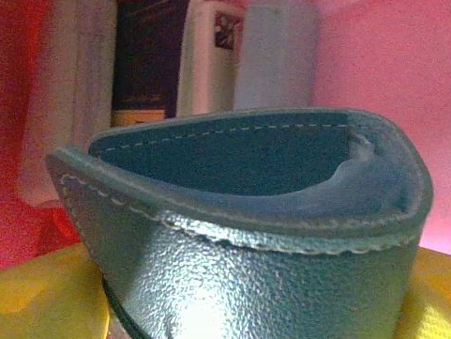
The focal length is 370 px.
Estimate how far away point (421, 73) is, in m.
0.19
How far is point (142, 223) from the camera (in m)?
0.06
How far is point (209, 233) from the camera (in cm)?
5.3
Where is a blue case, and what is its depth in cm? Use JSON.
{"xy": [248, 221], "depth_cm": 5.3}
